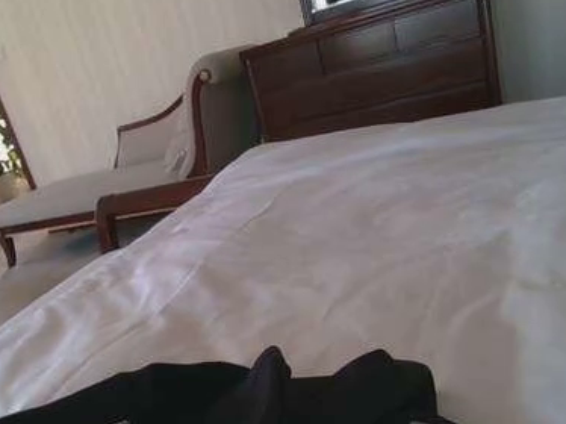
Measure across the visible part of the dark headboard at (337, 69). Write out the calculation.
True size: about 111.0 cm
Edges: (253, 85), (493, 41)
Size in the image = sqrt((493 - 253)^2 + (85 - 41)^2) = 244 px
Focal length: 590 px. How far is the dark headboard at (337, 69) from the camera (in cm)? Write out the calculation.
Depth = focal length * true size / size in the image = 590 * 111.0 / 244 = 268.4 cm
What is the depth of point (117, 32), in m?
3.641
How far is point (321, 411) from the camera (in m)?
0.379
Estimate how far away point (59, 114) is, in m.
4.077
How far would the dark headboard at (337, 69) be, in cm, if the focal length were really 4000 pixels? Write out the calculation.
Depth = focal length * true size / size in the image = 4000 * 111.0 / 244 = 1819.7 cm
